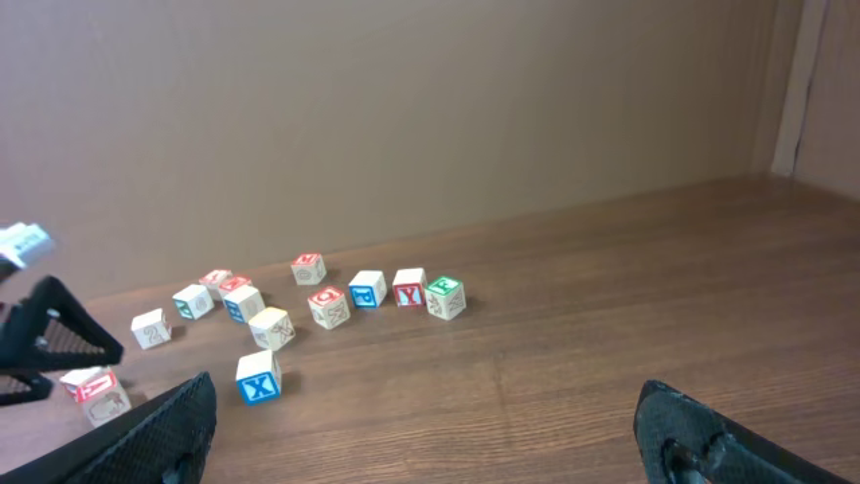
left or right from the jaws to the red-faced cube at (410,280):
left
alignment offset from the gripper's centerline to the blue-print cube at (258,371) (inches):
left by 5.6 / down by 7.1
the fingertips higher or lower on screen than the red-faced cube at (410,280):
lower
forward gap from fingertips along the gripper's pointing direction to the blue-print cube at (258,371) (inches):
8.4
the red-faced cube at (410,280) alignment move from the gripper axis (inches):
left by 0.7 / down by 6.3
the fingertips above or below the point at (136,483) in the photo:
above
